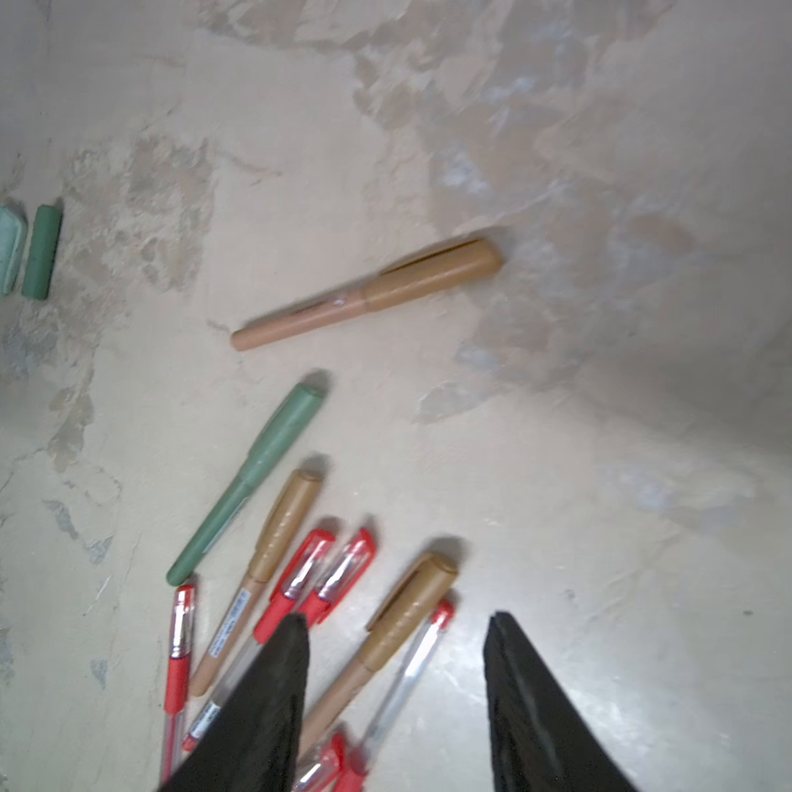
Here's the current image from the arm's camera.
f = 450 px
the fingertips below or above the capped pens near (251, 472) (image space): Below.
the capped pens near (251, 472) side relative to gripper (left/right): Left.
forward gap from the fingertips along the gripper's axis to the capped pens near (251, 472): 12 cm.
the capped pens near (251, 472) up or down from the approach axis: Down.
